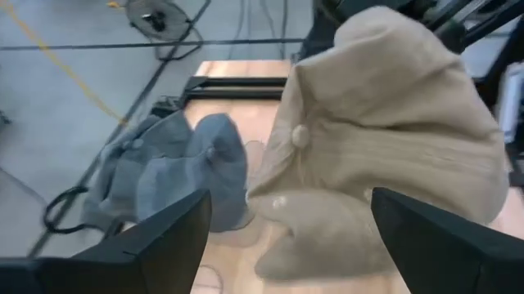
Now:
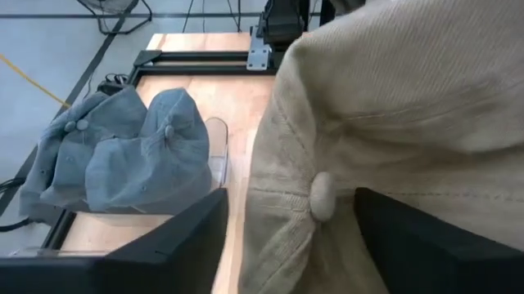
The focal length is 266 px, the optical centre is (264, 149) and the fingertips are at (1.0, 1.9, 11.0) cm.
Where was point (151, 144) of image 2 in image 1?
[194, 165]
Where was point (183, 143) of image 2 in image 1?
[223, 165]
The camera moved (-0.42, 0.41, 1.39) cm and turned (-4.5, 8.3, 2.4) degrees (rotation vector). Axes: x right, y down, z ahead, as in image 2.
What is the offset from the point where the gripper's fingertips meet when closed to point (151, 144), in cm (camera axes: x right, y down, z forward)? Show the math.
In image 1: (194, 165)
Lens distortion: small
With the camera's turn undone = (194, 165) rotated by (4.5, -8.3, -2.4) degrees = (151, 148)
Shift in y = 148 − 144 = 4 px, too small to triangulate
Estimated depth ≈ 30.7 cm
Right of the camera = (x − centre x) × depth ÷ focal length = (151 − 264) × 30.7 ÷ 266 = -13.0 cm
Down from the camera = (y − centre y) × depth ÷ focal length = (144 − 149) × 30.7 ÷ 266 = -0.6 cm
From the fingertips = (right, down, depth) − fingertips = (-13.0, -0.6, 30.7) − (1.0, 1.9, 11.0) = (-14.0, -2.5, 19.7) cm
If I closed now, would that point be between the fingertips? no
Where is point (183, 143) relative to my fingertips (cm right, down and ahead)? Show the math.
In image 1: (223, 165)
Lens distortion: small
With the camera's turn undone = (223, 165) rotated by (4.5, -8.3, -2.4) degrees = (183, 147)
Shift in y = 147 − 143 = 4 px, too small to triangulate
Estimated depth ≈ 33.7 cm
Right of the camera = (x − centre x) × depth ÷ focal length = (183 − 264) × 33.7 ÷ 266 = -10.3 cm
Down from the camera = (y − centre y) × depth ÷ focal length = (143 − 149) × 33.7 ÷ 266 = -0.8 cm
From the fingertips = (right, down, depth) − fingertips = (-10.3, -0.8, 33.7) − (1.0, 1.9, 11.0) = (-11.3, -2.7, 22.7) cm
If I closed now, would that point be between the fingertips? no
